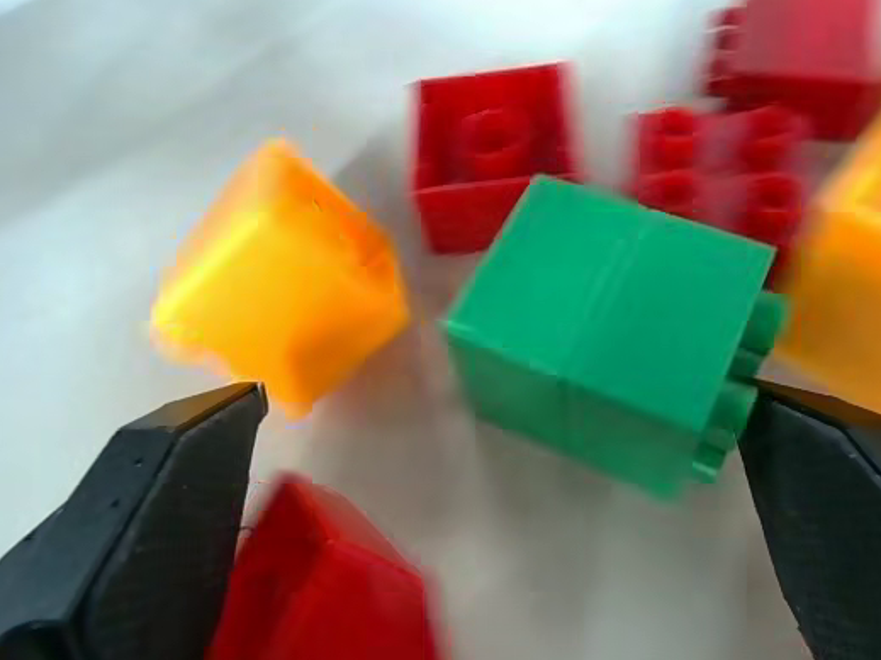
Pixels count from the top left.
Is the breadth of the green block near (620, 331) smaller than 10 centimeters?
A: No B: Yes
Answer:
B
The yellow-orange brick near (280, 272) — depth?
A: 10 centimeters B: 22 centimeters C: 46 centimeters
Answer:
A
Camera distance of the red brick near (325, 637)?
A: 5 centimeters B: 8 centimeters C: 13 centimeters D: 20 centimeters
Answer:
B
